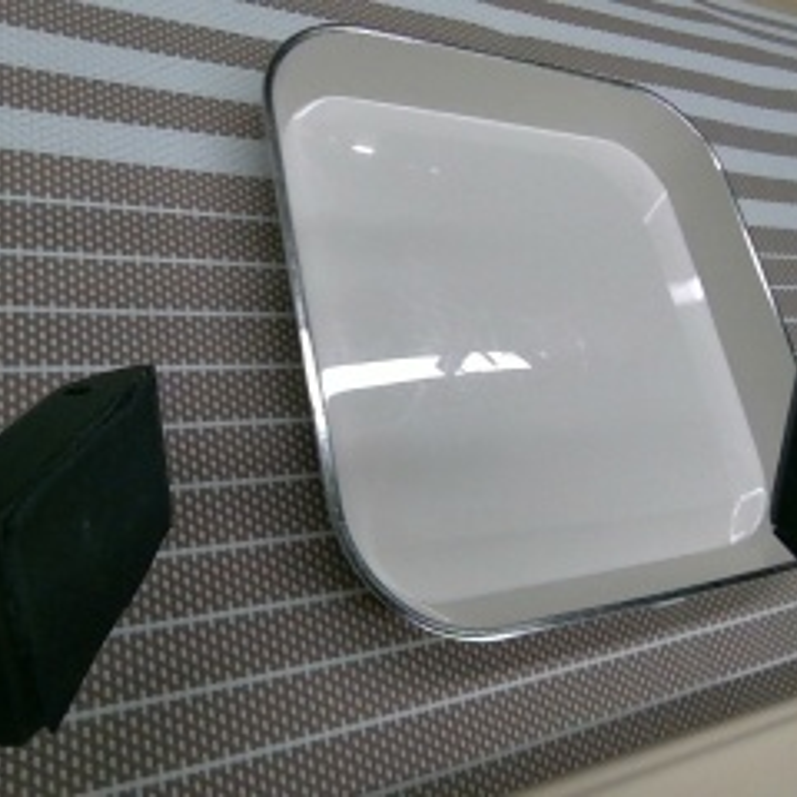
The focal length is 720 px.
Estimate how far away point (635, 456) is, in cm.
19.3
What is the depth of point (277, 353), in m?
0.161
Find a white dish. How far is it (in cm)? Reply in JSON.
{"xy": [552, 370], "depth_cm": 19.1}
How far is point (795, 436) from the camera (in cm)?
9.5
